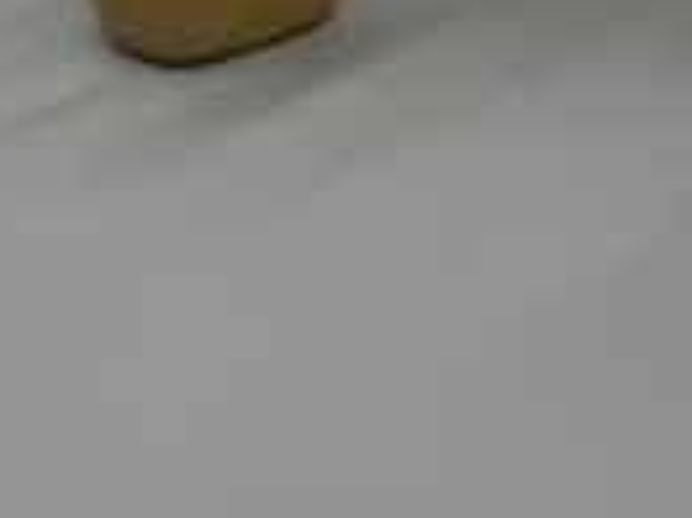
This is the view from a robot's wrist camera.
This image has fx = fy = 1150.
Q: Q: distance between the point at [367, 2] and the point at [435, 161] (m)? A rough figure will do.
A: 0.12 m
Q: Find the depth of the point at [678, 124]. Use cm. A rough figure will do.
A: 34 cm
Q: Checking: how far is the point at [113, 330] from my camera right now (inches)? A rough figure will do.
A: 10 in
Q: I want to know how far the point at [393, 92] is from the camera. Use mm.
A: 355 mm
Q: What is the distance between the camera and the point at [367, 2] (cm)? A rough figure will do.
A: 42 cm
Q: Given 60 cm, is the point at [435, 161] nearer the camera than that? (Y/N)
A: Y
